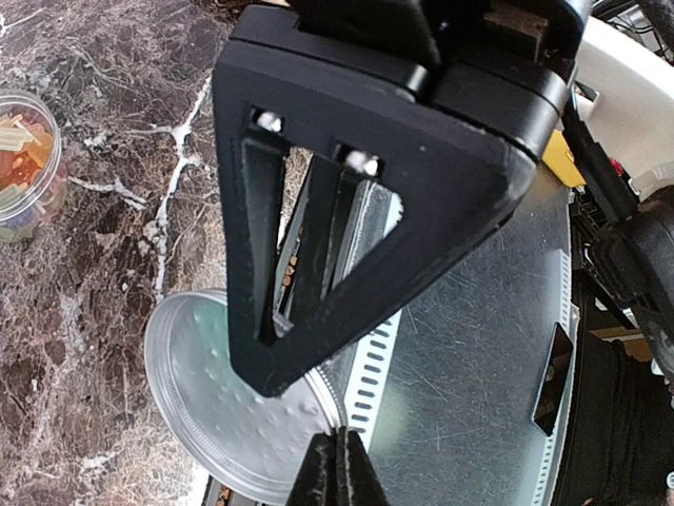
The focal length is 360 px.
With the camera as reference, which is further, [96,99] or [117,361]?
[96,99]

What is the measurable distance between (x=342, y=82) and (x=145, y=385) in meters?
0.23

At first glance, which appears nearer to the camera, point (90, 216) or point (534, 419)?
point (90, 216)

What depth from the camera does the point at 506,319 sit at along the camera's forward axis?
407mm

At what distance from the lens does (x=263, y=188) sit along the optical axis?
3.10 inches

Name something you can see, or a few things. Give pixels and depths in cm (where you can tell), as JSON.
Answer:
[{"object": "clear jar", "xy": [47, 206]}, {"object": "candies", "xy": [23, 158], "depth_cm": 16.3}]

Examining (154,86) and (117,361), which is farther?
(154,86)

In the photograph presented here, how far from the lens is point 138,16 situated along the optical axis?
0.849ft

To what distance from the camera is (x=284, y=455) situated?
113mm

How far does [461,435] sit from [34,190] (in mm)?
429

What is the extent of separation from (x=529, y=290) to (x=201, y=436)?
1.507 feet

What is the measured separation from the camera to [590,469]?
0.51 m

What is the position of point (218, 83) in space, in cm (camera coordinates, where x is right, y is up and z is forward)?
(-2.3, 3.5, 6.7)

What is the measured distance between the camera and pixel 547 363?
0.44 m

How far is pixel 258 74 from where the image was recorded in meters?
0.06

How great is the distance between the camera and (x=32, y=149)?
16.6 cm

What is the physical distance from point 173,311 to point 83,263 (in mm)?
146

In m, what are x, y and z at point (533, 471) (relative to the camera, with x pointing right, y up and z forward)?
(0.290, -0.306, 0.390)
